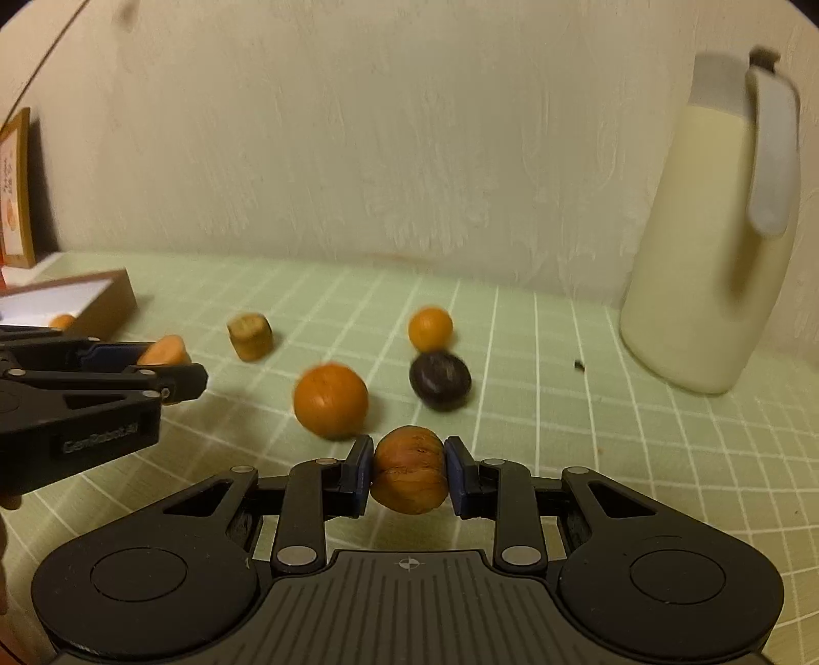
> Give your best guess for how wide the small orange fruit near x=331, y=400 is. [inches] Number only.
1.7
> Determine whether the dark fruit near x=439, y=375 is narrower than 2 in.
Yes
> From where this photo was taken, how far away is the dark fruit near x=439, y=375? [inches] Number only.
9.2
